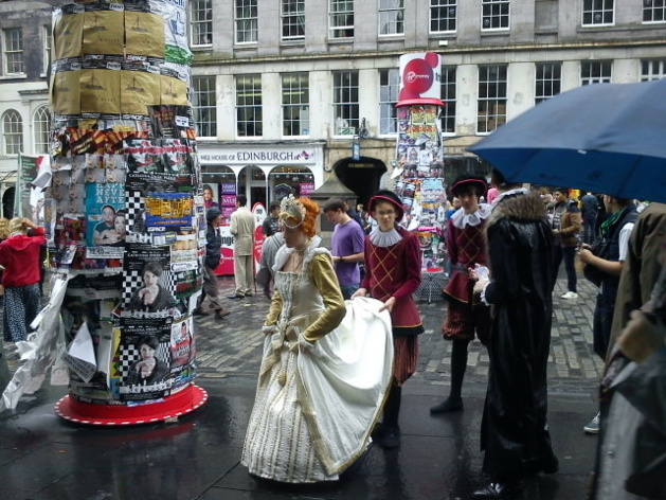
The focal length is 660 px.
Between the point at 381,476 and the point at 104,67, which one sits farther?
the point at 104,67

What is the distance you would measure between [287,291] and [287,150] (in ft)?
78.4

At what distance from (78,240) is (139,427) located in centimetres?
165

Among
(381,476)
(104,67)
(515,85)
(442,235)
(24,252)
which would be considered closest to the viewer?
(381,476)

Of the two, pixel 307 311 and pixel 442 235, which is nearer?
pixel 307 311

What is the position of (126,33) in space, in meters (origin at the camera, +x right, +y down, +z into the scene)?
(-1.69, -1.77, 5.40)

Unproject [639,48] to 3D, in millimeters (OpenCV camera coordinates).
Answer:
(11353, -7484, 24469)

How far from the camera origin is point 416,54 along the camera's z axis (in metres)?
13.3

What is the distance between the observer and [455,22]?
2595cm

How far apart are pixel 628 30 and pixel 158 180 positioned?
24.1m

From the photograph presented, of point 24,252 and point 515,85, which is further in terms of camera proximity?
point 515,85

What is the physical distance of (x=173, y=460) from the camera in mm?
4859

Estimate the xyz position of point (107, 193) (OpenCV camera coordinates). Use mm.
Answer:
(-1873, -470, 5477)

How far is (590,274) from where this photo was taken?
4.97 metres

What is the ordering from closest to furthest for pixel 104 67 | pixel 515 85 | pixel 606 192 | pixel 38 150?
pixel 606 192 → pixel 104 67 → pixel 515 85 → pixel 38 150

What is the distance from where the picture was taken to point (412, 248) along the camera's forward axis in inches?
207

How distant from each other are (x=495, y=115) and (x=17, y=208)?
18626 millimetres

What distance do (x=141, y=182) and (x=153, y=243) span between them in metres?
0.51

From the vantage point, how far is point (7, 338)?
30.3 feet

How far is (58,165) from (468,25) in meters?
23.0

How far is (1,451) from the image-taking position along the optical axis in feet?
16.7

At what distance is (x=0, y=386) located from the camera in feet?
20.7

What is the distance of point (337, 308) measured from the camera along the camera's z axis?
4.32 meters
